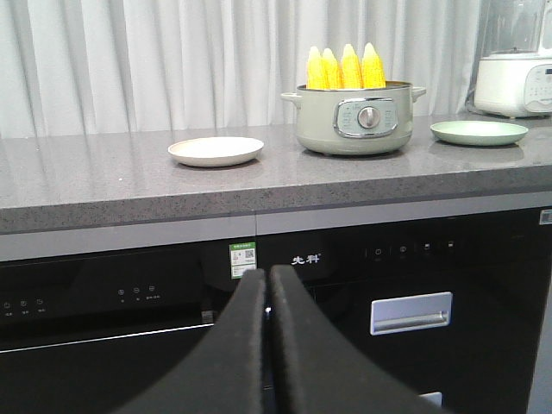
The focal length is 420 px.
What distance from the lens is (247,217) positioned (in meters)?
0.71

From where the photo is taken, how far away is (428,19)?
4.267 ft

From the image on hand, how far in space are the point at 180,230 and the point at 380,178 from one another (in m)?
0.34

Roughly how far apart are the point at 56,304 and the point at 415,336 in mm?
660

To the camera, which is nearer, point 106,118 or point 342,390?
point 342,390

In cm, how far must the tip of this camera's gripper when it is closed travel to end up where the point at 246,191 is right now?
57.3

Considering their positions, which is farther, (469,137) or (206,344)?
(469,137)

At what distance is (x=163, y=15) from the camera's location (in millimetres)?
1198

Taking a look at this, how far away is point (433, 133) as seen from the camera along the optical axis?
0.97m

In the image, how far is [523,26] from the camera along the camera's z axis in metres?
1.23

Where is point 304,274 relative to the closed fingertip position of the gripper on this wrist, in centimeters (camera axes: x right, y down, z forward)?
(7.0, 12.2, 64.8)

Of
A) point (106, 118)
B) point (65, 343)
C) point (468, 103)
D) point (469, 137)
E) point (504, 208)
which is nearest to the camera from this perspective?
point (65, 343)

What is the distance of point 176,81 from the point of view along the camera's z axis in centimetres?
124.8

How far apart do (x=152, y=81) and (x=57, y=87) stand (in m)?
0.26

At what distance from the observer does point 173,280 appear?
0.73 m

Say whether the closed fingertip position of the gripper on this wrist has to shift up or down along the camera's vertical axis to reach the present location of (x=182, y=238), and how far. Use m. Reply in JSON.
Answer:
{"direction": "down", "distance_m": 0.050}

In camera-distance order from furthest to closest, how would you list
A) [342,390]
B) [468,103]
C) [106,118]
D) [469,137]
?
[468,103], [106,118], [469,137], [342,390]

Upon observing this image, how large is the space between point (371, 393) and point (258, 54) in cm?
126.7

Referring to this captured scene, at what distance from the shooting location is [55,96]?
47.13 inches

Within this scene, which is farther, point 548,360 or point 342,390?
point 548,360

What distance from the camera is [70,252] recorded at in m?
0.68

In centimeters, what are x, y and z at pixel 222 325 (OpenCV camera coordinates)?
(-0.9, 2.7, 8.6)

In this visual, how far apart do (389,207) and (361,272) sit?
5.17 inches

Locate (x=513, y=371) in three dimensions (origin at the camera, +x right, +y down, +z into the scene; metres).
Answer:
(0.530, 0.388, 0.919)

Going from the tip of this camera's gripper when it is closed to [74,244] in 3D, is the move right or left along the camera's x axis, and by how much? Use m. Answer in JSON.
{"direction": "left", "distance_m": 0.301}

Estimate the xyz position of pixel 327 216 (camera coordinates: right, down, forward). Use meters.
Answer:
(0.107, 0.047, 0.739)

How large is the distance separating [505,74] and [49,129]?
130.1 cm
